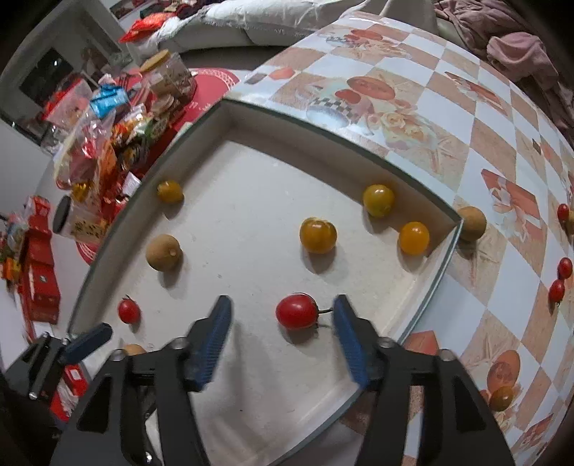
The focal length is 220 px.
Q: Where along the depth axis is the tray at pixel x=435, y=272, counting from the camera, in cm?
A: 9.9
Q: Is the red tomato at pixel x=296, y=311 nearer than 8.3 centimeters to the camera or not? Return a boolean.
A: false
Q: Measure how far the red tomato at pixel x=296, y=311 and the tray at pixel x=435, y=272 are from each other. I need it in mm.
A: 81
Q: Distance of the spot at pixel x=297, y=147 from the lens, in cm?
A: 16.2
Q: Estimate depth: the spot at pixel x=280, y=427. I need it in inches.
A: 4.5
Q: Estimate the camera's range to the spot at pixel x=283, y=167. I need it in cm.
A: 16.5
